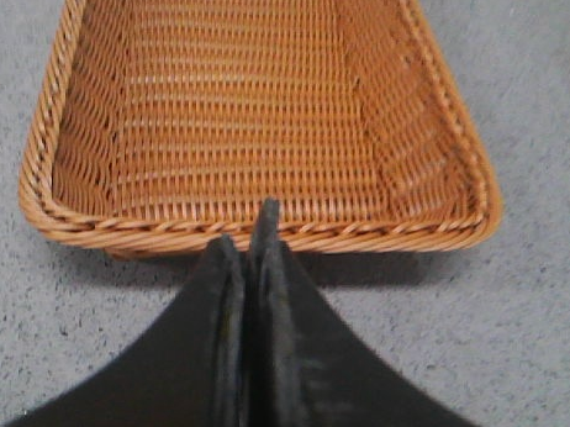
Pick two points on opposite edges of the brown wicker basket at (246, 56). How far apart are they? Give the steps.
Real span ≈ 24.3 cm
Edges: (46, 75), (450, 75)
Apparent span = 450 - 46 = 404 px
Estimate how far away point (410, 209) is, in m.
0.360
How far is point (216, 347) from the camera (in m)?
0.079
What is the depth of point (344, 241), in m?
0.287
